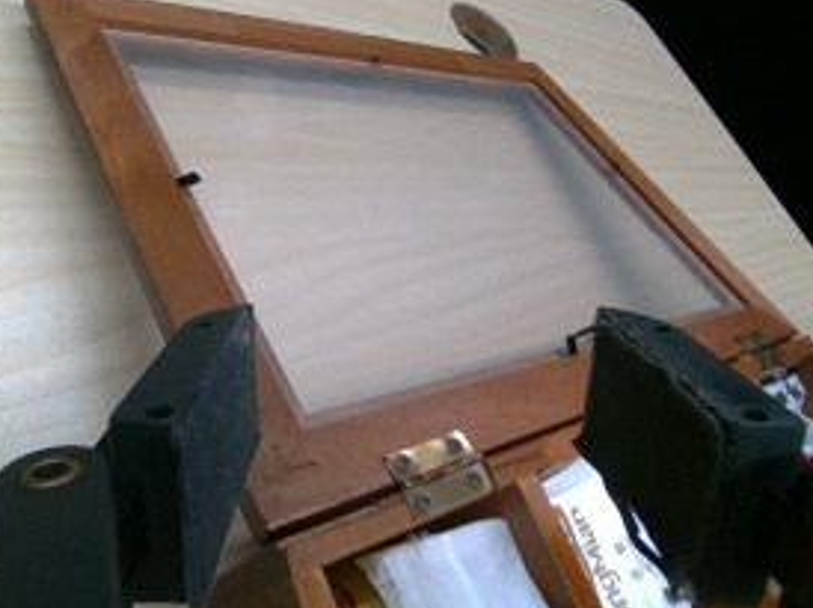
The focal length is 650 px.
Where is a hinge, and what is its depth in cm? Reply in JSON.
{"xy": [437, 470], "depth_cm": 14.4}
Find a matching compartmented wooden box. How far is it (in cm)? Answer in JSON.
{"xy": [369, 182], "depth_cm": 26.0}
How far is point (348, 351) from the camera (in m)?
0.213
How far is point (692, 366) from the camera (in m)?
0.082
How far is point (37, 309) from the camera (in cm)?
16.8
